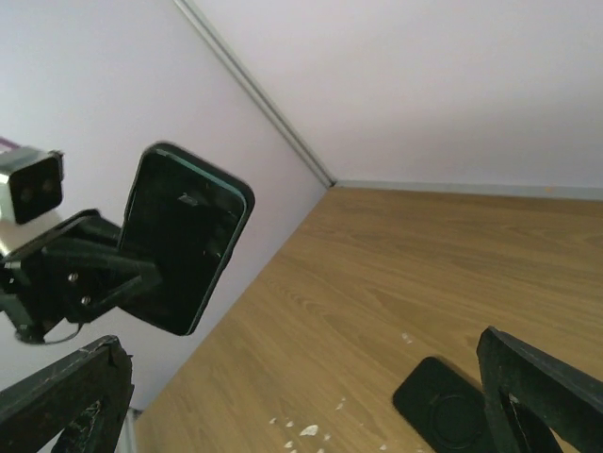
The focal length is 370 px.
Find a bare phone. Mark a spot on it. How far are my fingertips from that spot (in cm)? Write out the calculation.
Where the fingertips would meet: at (304, 354), depth ≈ 9.6 cm
Bare phone: at (189, 209), depth ≈ 23.7 cm
Forward = object depth - fingertip depth = 23.7 - 9.6 = 14.1 cm
Right of the fingertips ≈ -7.3 cm
Down from the fingertips ≈ -4.4 cm
Straight-line distance = √(forward² + right² + down²) = √(14.1² + (-7.3)² + (-4.4)²) = 16.5 cm
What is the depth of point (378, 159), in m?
0.77
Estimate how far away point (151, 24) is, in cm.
74.6
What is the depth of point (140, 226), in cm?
25.1
